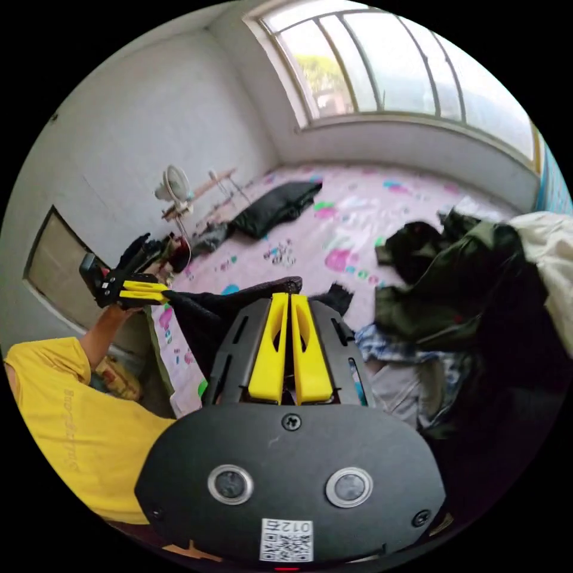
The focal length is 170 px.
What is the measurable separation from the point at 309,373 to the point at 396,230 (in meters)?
0.920

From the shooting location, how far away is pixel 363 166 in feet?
4.185

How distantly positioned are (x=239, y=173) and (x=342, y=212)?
167.8 cm

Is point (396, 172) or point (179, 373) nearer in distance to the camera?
point (179, 373)

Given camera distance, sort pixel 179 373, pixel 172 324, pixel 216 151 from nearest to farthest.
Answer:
pixel 179 373, pixel 172 324, pixel 216 151

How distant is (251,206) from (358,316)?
3.385ft

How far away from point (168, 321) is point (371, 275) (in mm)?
1172

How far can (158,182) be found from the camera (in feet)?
3.974

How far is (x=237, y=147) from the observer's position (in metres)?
1.591

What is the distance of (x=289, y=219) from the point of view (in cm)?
104.9

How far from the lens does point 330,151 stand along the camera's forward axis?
146.7cm

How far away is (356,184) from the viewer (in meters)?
1.094

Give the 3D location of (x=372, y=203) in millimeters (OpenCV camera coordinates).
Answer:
(539, -559, 899)

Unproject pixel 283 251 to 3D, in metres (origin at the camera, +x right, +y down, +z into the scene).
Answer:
(-0.021, -0.220, 0.891)

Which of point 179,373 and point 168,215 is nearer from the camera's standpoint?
point 179,373

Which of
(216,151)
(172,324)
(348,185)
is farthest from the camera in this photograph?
(216,151)

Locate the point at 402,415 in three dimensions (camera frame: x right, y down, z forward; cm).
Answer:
(29.0, 30.9, 29.5)

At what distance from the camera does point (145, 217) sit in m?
1.306

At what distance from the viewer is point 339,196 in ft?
3.441

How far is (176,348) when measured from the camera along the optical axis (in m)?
0.766

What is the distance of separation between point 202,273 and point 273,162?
2.044 metres

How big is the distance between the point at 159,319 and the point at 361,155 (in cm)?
232.8
